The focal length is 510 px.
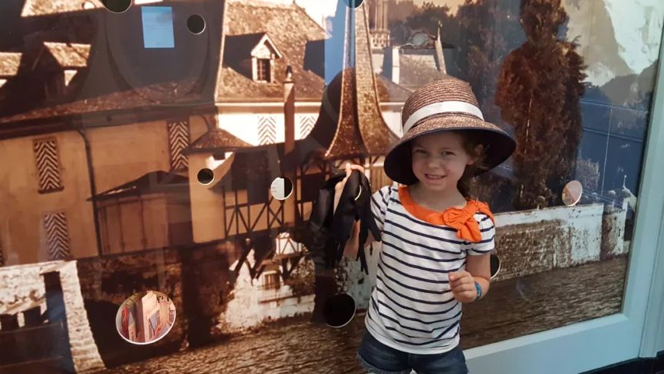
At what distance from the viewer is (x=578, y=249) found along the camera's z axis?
1.40 m

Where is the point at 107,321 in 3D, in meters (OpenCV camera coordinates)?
(-0.44, 0.26, 0.96)

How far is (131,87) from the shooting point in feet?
2.89

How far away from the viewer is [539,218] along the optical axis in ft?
4.31

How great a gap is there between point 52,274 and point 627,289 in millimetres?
1485

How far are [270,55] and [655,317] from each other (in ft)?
4.44

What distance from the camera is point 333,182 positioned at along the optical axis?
40.1 inches

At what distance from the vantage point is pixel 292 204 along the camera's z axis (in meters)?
1.06

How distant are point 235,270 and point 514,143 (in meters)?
0.60

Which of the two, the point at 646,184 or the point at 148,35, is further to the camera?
the point at 646,184

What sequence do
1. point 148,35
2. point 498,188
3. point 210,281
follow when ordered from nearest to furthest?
point 148,35, point 210,281, point 498,188

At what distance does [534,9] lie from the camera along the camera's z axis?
3.81ft

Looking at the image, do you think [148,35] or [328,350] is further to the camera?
[328,350]

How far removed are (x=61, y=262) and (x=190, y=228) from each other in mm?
239

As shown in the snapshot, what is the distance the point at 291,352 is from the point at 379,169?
457 mm

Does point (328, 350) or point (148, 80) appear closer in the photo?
point (148, 80)

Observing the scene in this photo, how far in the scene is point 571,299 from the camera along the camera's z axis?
143 cm

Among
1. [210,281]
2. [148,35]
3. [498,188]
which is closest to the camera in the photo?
[148,35]

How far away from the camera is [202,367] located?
1.07m

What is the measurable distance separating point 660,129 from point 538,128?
1.22 ft

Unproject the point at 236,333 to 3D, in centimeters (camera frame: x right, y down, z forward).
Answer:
(-20, 31, 108)

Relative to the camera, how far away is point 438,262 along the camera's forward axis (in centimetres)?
90

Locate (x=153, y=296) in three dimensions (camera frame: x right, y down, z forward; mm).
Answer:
(-355, 218, 989)
